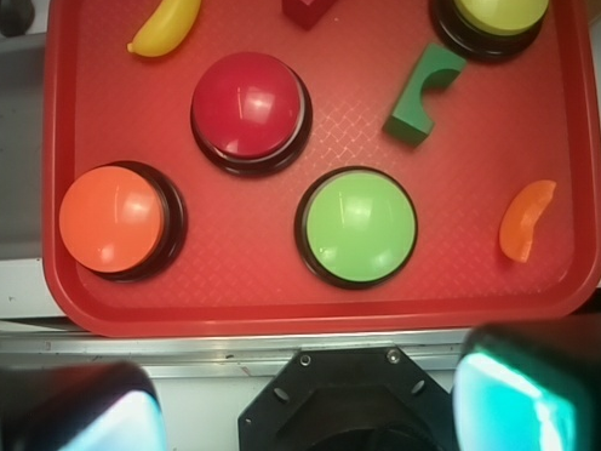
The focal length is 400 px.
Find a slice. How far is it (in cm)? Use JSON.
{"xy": [527, 221], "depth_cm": 27.5}
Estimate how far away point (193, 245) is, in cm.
28.8
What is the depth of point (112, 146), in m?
0.290
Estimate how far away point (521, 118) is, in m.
0.294
